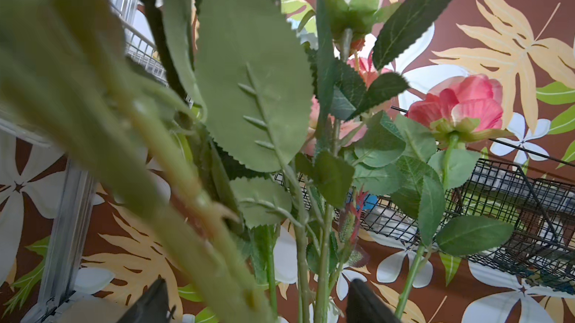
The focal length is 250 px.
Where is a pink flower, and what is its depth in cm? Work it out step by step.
Location: (460, 107)
Opposite edges: (453, 77), (456, 131)
Size in the image = √((456 - 453)² + (131 - 77)²) = 54 px
Physical size ≈ 5.2 cm
Distance from the camera = focal length × physical size / size in the image = 250 × 5.2 / 54 = 24.1 cm
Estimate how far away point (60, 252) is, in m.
0.43
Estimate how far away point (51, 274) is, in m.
0.43
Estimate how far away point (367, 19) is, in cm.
14.5
